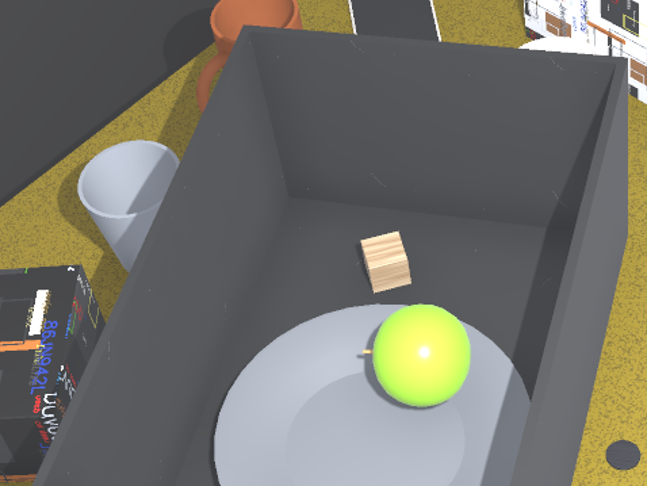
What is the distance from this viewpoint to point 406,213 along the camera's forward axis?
1.178 metres

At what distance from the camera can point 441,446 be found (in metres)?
1.036

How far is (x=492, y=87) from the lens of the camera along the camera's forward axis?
1.056 m

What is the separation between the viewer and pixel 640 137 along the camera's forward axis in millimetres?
1197

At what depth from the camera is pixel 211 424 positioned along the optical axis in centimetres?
107.9

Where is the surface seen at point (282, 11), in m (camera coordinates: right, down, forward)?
(-0.032, -0.181, 1.247)

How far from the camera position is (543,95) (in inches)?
41.29

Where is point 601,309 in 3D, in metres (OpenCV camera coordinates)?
(0.182, 0.043, 1.045)

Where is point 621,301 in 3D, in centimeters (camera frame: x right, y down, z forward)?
(20.5, 4.0, 110.0)

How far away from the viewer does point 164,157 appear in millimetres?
1155

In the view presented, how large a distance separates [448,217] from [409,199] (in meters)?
0.032

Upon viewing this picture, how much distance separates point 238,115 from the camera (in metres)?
1.082

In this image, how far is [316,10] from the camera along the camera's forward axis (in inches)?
53.00
